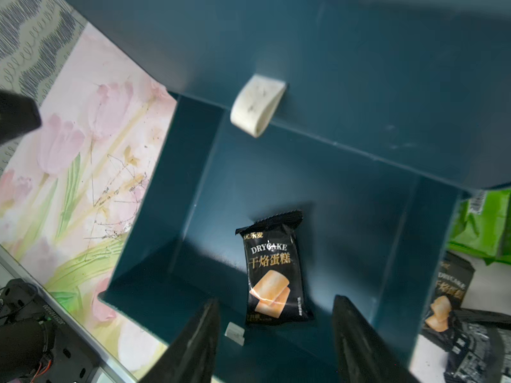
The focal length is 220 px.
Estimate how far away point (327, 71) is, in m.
0.07
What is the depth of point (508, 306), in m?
0.20
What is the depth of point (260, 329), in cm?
16.8
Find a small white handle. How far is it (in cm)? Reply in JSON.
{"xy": [258, 99], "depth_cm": 7.8}
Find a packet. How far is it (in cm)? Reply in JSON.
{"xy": [275, 301], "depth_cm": 16.0}
